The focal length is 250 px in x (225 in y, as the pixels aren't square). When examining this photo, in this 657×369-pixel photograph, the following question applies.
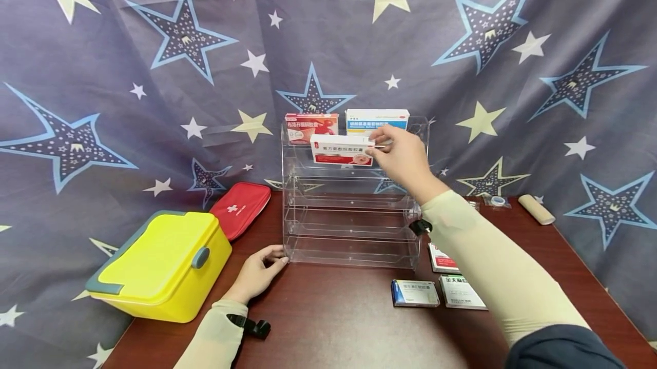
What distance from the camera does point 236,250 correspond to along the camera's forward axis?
2.191 ft

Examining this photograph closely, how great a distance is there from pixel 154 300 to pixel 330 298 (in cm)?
32.9

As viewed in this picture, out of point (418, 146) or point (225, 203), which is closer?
point (418, 146)

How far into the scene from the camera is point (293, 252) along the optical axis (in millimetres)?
625

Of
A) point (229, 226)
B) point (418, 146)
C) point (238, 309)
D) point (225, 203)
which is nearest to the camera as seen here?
point (418, 146)

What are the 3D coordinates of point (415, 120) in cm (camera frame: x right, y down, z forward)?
(18.9, -16.7, 58.1)

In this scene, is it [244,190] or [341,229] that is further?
[244,190]

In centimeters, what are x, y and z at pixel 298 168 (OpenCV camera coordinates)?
(-10.8, -5.2, 74.3)

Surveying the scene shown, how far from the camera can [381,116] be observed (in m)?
0.499

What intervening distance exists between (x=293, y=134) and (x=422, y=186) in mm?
305

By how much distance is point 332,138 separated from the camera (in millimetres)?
503

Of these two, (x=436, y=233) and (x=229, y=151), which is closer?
(x=436, y=233)

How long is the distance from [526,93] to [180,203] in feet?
3.074

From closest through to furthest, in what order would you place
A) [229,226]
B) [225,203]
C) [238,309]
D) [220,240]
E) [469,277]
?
[469,277]
[238,309]
[220,240]
[229,226]
[225,203]

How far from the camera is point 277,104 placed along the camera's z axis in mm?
652

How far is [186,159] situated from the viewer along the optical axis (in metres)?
0.665

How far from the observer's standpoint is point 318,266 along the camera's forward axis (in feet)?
1.994

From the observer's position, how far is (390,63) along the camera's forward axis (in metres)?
0.536

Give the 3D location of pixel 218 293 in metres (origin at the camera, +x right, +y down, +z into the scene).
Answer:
(-0.266, 0.276, 0.567)

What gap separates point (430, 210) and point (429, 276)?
0.275 metres

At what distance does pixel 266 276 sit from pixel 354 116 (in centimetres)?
42.1

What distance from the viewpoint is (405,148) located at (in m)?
0.424

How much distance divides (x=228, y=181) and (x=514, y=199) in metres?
0.903
